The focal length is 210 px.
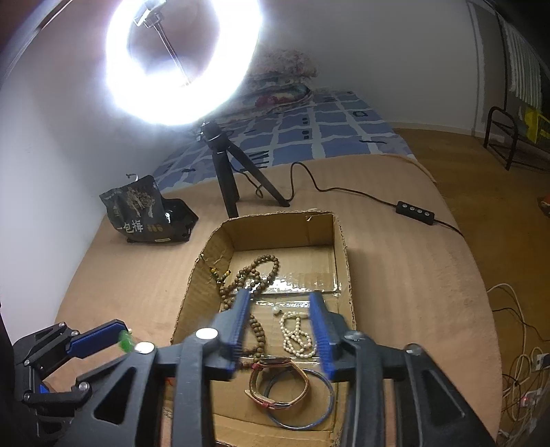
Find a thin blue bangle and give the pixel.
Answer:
(309, 402)

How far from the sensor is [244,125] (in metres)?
0.88

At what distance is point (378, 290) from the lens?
9.27 inches

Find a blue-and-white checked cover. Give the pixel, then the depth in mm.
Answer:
(330, 127), 649 mm

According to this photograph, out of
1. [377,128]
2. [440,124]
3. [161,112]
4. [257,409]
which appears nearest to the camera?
[257,409]

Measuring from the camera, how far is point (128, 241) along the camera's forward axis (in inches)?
18.01

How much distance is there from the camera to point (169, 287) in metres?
0.32

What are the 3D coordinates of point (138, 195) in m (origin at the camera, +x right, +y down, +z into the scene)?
(-0.265, -0.083, 0.336)

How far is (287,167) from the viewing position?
1.594 ft

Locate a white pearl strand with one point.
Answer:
(296, 334)

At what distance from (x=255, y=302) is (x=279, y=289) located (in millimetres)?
35

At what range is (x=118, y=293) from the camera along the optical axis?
13.42 inches

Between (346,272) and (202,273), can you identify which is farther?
(202,273)

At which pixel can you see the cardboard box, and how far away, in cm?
[220,248], 29.8 cm

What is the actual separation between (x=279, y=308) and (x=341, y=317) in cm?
16.6

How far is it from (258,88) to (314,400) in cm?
109.7

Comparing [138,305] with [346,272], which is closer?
[346,272]

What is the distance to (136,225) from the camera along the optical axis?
15.60 inches

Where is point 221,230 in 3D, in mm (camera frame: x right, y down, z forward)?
(-78, -12, 292)

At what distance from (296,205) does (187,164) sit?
551 mm

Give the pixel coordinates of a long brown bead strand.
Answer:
[258,275]

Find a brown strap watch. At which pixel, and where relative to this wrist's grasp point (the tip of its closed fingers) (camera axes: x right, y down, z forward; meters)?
(278, 382), offset (0.001, 0.114, 0.057)

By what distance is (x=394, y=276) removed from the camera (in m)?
0.24
